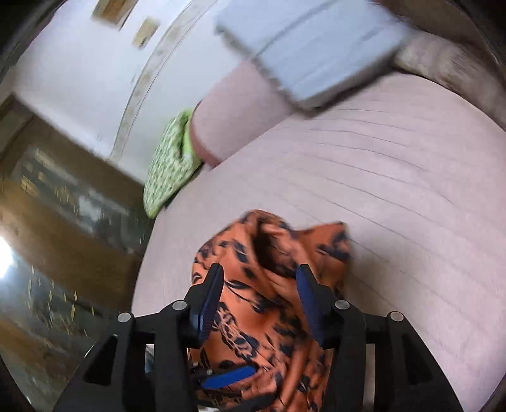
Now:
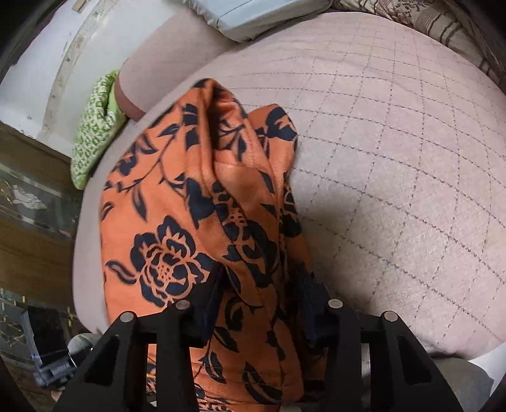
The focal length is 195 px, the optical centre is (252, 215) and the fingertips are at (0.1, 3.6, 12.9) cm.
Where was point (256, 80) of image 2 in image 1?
[324, 167]
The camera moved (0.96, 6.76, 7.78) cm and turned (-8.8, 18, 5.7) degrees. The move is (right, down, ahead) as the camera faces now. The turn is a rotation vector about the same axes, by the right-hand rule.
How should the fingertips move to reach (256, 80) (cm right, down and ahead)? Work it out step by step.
Match in image 1: (324, 167)
Lens distortion: too large to triangulate
Depth by eye ≈ 24.5 cm
Right of the camera ≈ 0.6 cm
Down from the camera ≈ -20.6 cm
From the fingertips = (right, down, depth) − fingertips = (0.6, -20.6, 24.5) − (0.1, 3.6, 12.9) = (0.5, -24.2, 11.6) cm
Between the fingers? no
